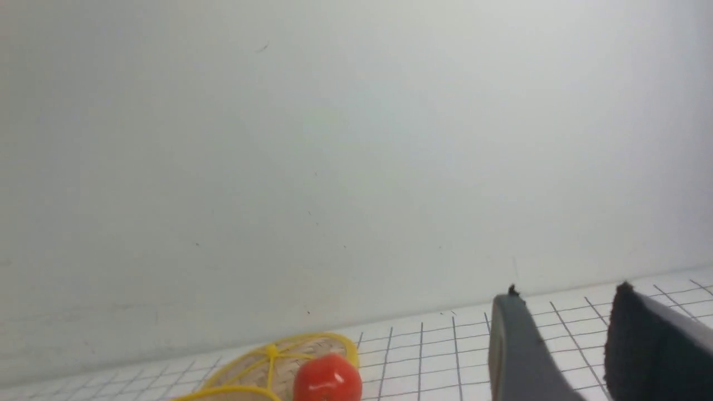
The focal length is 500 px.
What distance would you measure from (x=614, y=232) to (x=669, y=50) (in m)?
0.25

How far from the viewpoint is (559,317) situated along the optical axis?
0.68 metres

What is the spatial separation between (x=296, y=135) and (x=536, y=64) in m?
0.34

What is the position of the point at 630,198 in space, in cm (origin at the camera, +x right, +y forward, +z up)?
(36.8, 70.9, 1.6)

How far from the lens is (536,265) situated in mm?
749

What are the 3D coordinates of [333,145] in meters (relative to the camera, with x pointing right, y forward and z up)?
(-0.047, 0.706, 0.091)

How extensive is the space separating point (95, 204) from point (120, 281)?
0.12 metres

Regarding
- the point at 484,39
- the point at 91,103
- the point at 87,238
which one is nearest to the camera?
the point at 484,39

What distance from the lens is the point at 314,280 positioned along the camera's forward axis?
770 mm

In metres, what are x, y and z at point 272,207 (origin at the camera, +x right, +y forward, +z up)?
(-0.138, 0.735, 0.003)

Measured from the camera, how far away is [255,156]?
2.349 ft

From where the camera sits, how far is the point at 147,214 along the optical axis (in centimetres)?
74.5

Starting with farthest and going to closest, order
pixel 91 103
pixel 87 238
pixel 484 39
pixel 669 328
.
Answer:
pixel 87 238
pixel 91 103
pixel 484 39
pixel 669 328

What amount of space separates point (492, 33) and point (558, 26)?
0.08 metres

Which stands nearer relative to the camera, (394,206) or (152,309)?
(394,206)

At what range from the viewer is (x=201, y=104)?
70.2cm

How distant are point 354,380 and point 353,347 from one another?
129 millimetres

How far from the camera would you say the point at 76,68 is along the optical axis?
700 millimetres

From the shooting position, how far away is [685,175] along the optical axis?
697 mm

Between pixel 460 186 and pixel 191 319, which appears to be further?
pixel 191 319

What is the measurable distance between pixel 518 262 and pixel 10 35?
784 millimetres

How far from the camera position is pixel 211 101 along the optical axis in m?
0.70

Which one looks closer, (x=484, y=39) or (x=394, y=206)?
(x=484, y=39)
